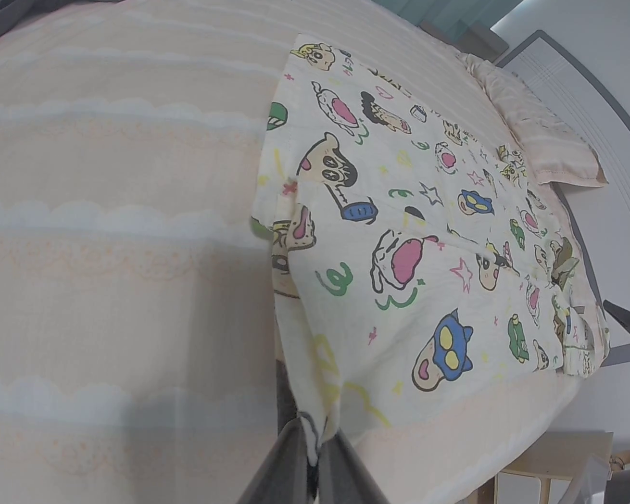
As seen in the photo, which lies farther from the camera: the point at (125, 418) or the point at (450, 475)?
The point at (450, 475).
The point at (461, 120) is how far from the camera in inches? A rough figure will do. Say it as you would aloud.
Fifteen inches.
I want to know how far the point at (299, 180) is from the camera. I need it in inches. A rough figure will do. Say it as you would aloud.
Five inches.
